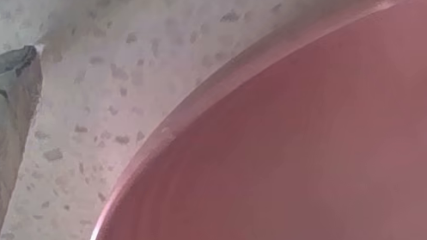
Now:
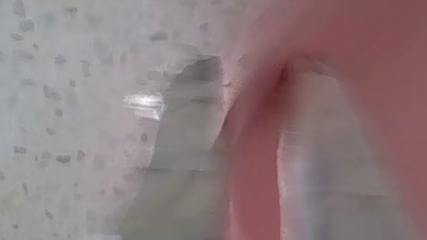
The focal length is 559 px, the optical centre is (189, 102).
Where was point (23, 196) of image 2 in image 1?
[80, 176]
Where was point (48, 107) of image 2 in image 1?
[115, 86]
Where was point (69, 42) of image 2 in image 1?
[142, 20]
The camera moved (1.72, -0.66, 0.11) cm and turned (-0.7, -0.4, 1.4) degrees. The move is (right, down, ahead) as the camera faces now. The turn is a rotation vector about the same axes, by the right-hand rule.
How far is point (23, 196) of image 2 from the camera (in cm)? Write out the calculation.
In image 1: (80, 176)
Lens distortion: small
Without the rotation = (80, 176) rotated by (0.7, 0.4, -1.4) degrees = (86, 172)
Shift in x = 86 − 23 = 63 px
Pixels from centre = 86 − 189 = -103 px
Depth = (focal length × move right − pixels from centre × move ahead) ÷ shift = (559 × 1.72 − (-103) × 0.11) ÷ 63 = (961.48 − (-11.33)) ÷ 63 = 972.81 ÷ 63 = 15.4 cm
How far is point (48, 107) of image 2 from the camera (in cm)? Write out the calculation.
In image 1: (115, 86)
Lens distortion: small
Without the rotation = (115, 86) rotated by (0.7, 0.4, -1.4) degrees = (118, 81)
Shift in x = 118 − 48 = 70 px
Pixels from centre = 118 − 189 = -71 px
Depth = (focal length × move right − pixels from centre × move ahead) ÷ shift = (559 × 1.72 − (-71) × 0.11) ÷ 70 = (961.48 − (-7.81)) ÷ 70 = 969.29 ÷ 70 = 13.8 cm
